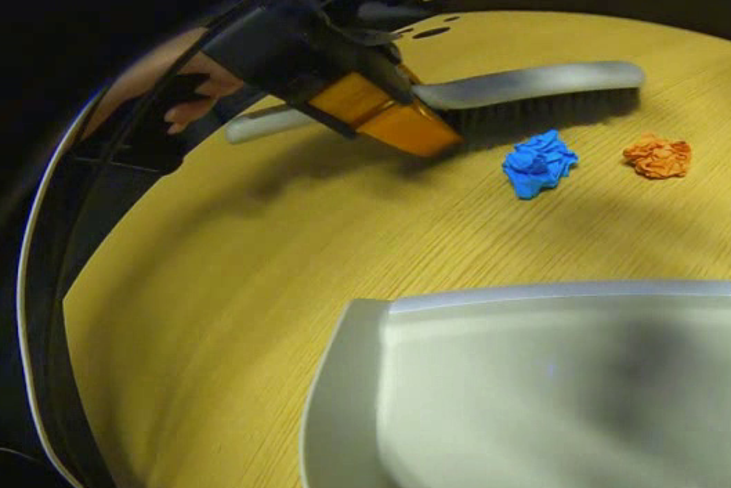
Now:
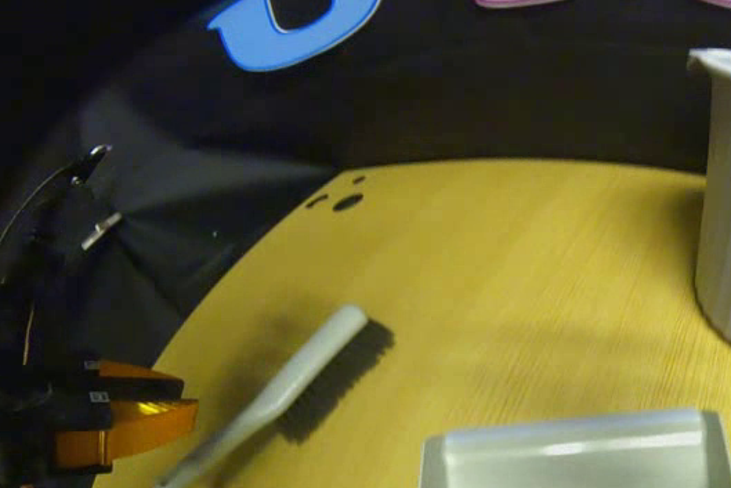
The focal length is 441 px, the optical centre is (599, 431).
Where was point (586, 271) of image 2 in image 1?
[685, 111]
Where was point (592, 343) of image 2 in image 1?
[669, 176]
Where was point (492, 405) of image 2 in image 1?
[506, 220]
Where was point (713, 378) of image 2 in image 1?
out of view
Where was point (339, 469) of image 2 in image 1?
[288, 278]
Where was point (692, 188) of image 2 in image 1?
out of view
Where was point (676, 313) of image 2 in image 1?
out of view
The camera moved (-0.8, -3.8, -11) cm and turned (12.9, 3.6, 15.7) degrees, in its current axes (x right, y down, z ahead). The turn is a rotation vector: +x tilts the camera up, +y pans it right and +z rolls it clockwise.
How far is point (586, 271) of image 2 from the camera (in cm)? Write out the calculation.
Same point in image 1: (685, 111)
Lens distortion: too large to triangulate
Estimated depth ≈ 41.2 cm
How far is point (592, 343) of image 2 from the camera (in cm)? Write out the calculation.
Same point in image 1: (669, 176)
Lens distortion: too large to triangulate
Estimated depth ≈ 36.7 cm
